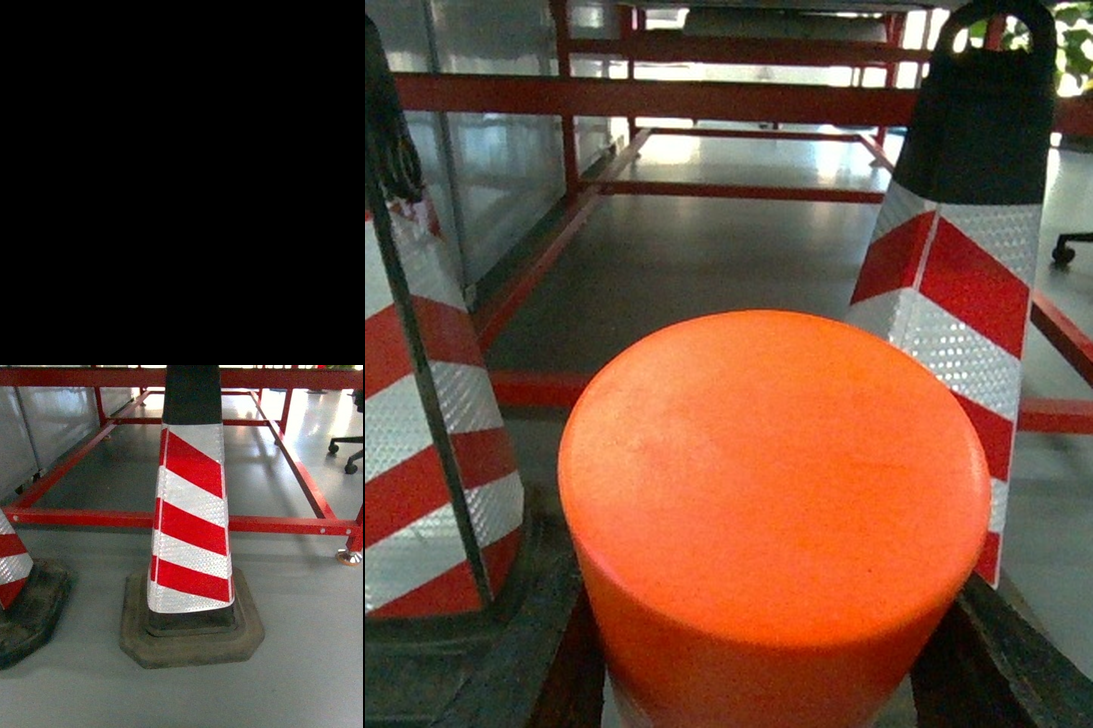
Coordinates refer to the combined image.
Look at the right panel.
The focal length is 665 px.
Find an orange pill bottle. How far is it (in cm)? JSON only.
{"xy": [773, 476], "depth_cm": 6.5}
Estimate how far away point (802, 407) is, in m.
0.068
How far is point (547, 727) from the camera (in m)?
0.066
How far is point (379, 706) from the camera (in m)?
0.645
